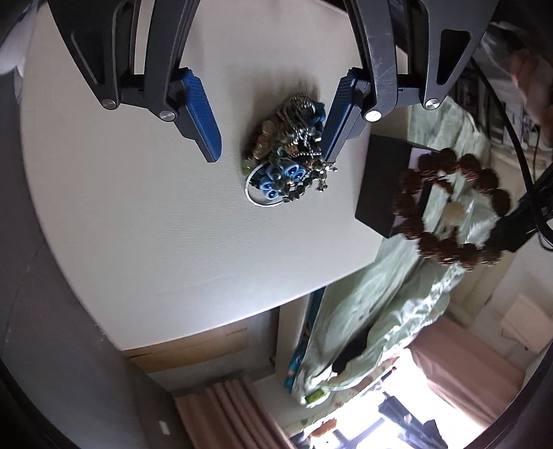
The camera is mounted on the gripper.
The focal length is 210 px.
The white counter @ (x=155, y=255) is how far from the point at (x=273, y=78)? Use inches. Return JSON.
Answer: {"value_in": 6.8}
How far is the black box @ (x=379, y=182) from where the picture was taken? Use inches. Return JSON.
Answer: {"value_in": 8.9}
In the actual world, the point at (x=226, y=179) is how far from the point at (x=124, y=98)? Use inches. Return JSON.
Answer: {"value_in": 4.2}
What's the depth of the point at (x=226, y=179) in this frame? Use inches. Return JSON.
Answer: {"value_in": 6.5}
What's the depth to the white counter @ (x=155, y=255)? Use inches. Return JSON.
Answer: {"value_in": 6.2}
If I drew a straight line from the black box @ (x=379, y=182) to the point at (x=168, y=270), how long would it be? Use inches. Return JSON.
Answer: {"value_in": 9.5}
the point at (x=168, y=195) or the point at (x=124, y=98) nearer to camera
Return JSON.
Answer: {"value": "point at (x=124, y=98)"}
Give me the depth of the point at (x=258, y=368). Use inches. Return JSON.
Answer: {"value_in": 52.5}
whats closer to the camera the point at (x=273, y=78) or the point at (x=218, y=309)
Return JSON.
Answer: {"value": "point at (x=273, y=78)"}
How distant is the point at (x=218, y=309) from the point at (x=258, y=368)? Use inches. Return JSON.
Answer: {"value_in": 62.3}
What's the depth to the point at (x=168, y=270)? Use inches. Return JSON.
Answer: {"value_in": 6.6}
